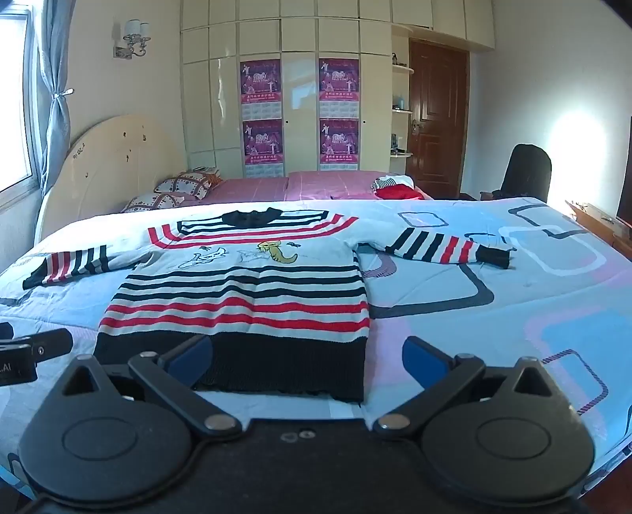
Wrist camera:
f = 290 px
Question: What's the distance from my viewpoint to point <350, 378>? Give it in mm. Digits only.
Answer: 298

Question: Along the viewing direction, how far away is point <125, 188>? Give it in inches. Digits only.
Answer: 59.9

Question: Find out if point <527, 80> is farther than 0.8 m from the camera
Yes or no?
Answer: Yes.

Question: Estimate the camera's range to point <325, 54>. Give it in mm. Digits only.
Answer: 2232

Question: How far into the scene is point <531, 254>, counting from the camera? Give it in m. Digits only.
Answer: 0.539

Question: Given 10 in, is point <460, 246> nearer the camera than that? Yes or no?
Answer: No.

